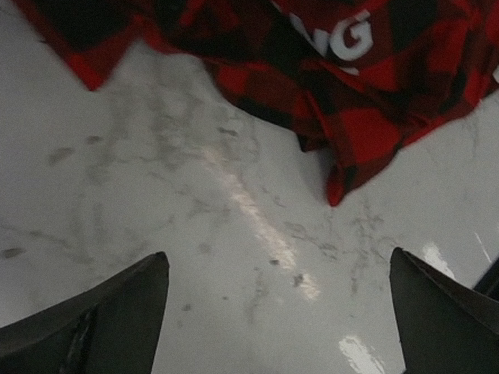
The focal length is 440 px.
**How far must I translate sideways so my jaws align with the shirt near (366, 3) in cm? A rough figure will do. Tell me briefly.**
Roughly 5 cm to the right for the shirt near (366, 3).

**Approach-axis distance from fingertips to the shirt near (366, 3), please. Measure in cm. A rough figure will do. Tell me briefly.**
Around 16 cm forward.

